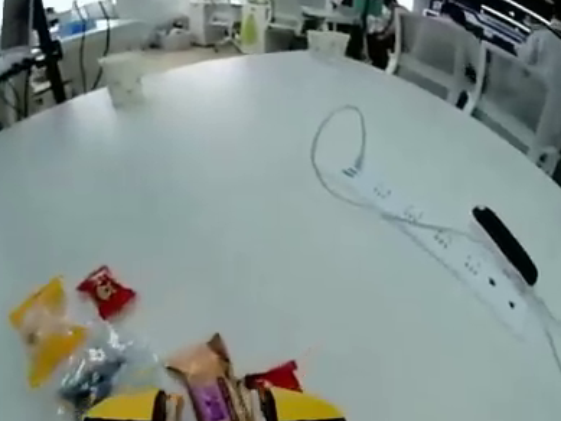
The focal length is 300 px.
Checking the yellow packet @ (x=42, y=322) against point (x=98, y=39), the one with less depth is the yellow packet @ (x=42, y=322).
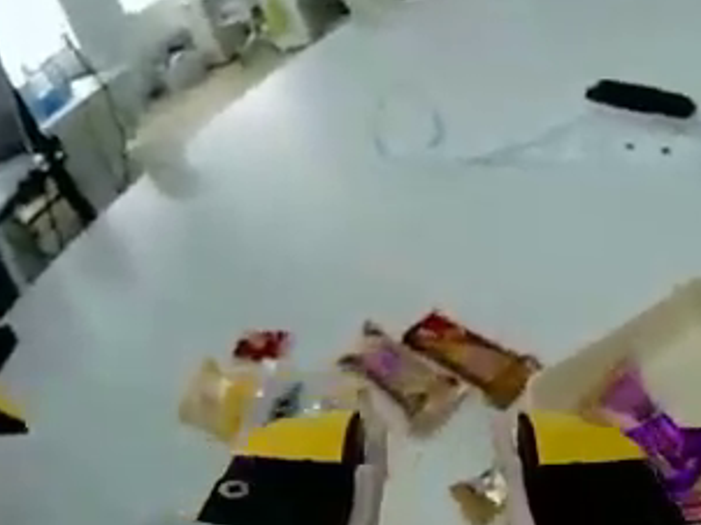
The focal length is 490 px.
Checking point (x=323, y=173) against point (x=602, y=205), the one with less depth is point (x=602, y=205).
